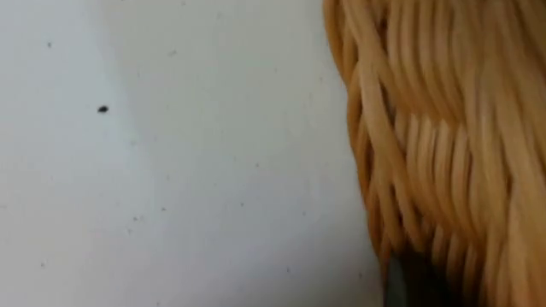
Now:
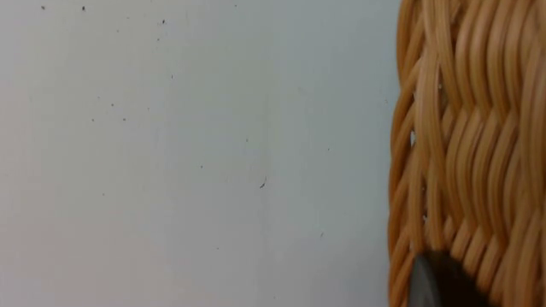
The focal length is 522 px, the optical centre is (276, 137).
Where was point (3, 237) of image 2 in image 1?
out of view
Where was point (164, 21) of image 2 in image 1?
out of view
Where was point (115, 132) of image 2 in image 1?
out of view
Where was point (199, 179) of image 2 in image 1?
out of view
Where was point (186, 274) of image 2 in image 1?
out of view
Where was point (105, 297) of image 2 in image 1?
out of view
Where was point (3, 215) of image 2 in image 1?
out of view
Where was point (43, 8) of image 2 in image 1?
out of view
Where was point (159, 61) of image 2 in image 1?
out of view
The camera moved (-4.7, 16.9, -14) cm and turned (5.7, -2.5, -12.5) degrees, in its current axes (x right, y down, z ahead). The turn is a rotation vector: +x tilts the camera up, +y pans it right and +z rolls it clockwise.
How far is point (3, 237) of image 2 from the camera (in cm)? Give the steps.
Same point in image 1: out of view, so can't triangulate
Estimated depth ≈ 20.7 cm
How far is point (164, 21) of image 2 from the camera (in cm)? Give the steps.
Same point in image 1: out of view, so can't triangulate
Estimated depth ≈ 22.8 cm
